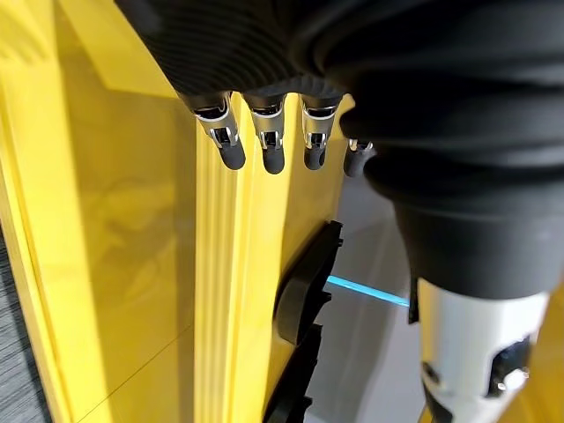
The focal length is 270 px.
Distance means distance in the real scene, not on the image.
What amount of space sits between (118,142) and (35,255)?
202 mm

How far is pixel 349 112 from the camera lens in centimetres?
6.2

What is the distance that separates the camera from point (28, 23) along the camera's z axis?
0.322 metres

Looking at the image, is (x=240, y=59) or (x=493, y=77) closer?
(x=493, y=77)

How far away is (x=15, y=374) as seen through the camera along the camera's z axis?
1.471 ft

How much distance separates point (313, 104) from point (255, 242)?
12.6 centimetres

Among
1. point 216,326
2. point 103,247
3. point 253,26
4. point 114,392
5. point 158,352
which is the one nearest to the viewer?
point 253,26

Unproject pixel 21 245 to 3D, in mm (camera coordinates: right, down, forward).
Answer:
(-332, 23, 343)

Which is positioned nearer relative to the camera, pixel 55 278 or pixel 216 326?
pixel 216 326

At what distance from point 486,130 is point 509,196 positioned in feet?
0.037

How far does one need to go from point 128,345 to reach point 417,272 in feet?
2.008

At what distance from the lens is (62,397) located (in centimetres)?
40.6

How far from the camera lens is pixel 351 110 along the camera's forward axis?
0.062 metres

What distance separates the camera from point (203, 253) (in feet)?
0.679

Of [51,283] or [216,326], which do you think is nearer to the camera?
[216,326]

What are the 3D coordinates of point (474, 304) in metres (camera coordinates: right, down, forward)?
(0.037, 0.015, 0.055)

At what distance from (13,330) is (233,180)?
0.523m

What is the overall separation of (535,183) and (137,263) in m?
0.578

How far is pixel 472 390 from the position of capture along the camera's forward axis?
62 mm

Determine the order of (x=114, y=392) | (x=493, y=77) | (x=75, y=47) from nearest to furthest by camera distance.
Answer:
(x=493, y=77) < (x=75, y=47) < (x=114, y=392)

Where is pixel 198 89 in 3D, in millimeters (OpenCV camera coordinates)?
(-29, -45, 90)

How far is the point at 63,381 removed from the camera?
0.408 meters

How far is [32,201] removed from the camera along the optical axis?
13.88 inches
